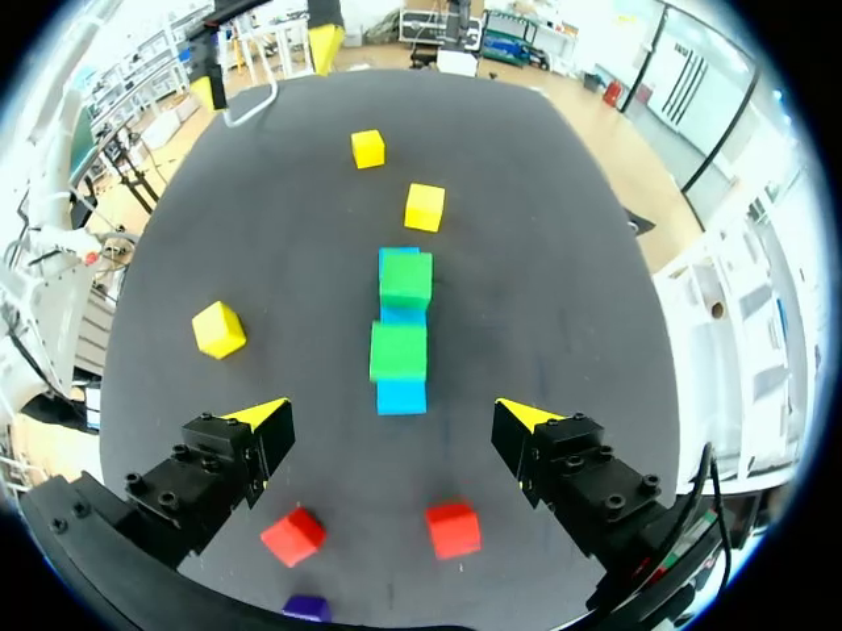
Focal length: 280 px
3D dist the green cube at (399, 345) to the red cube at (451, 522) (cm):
12
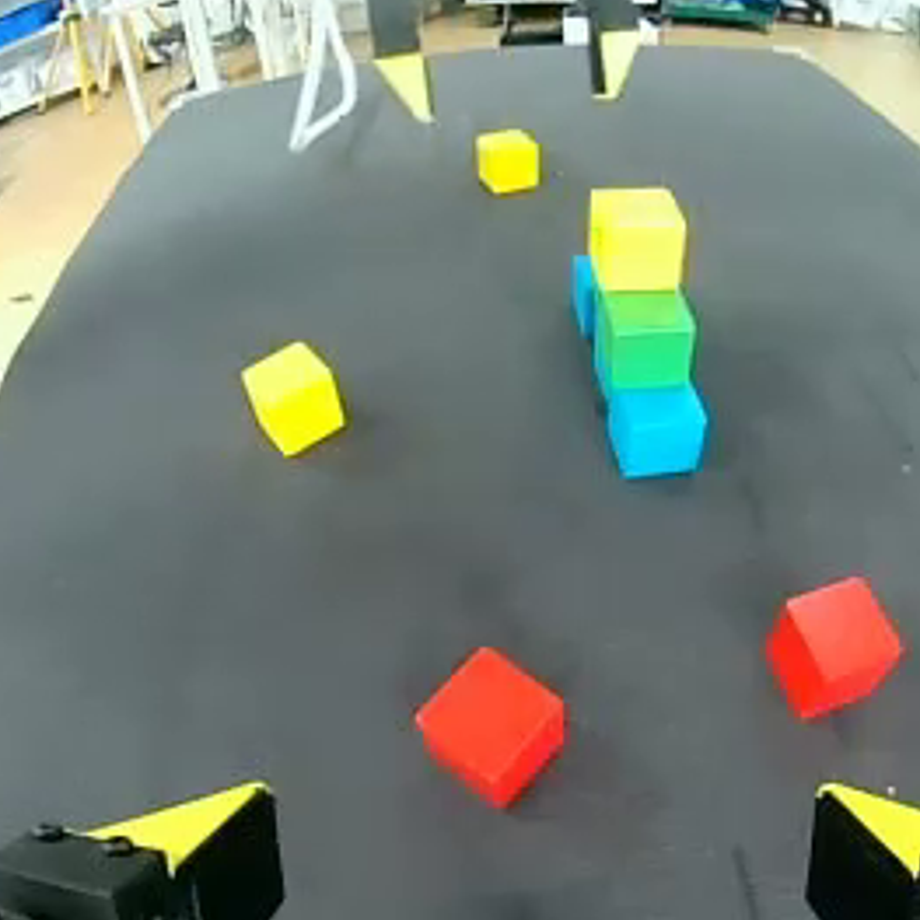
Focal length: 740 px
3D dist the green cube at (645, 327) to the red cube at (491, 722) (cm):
15
